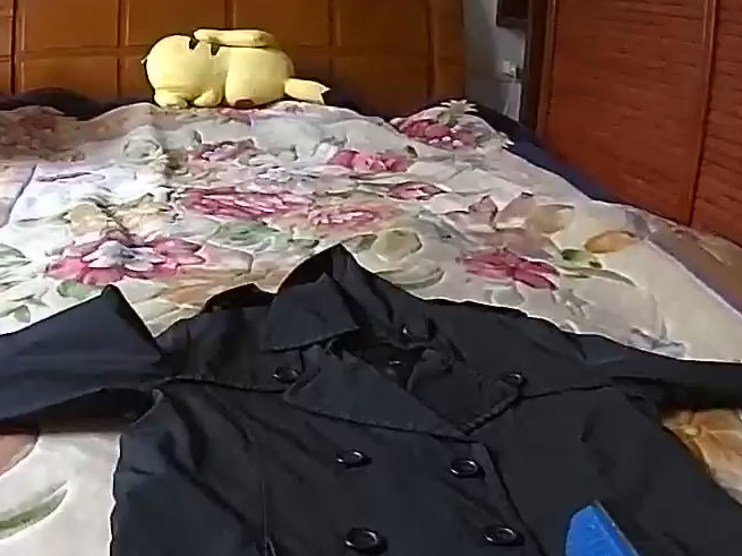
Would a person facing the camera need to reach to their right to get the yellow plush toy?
yes
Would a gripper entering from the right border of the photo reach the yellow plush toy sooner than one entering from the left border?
no
